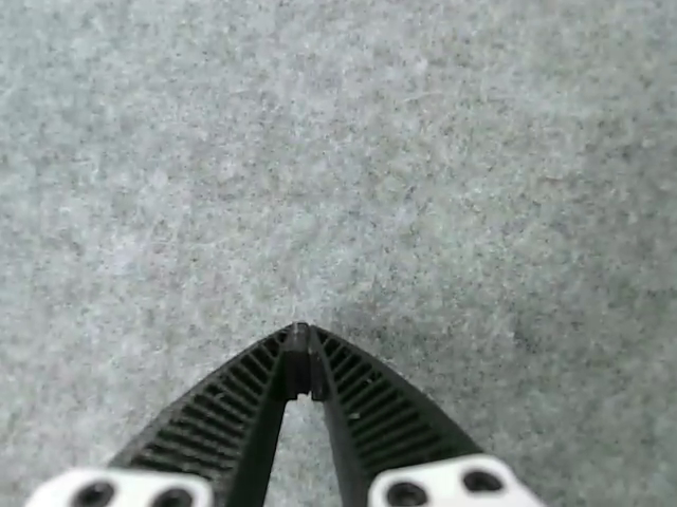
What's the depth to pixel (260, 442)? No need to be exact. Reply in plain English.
Approximately 92 millimeters.
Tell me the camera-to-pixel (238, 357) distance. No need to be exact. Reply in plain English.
Its depth is about 108 millimeters.
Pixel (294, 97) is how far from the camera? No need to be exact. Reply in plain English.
I'd estimate 143 millimeters.
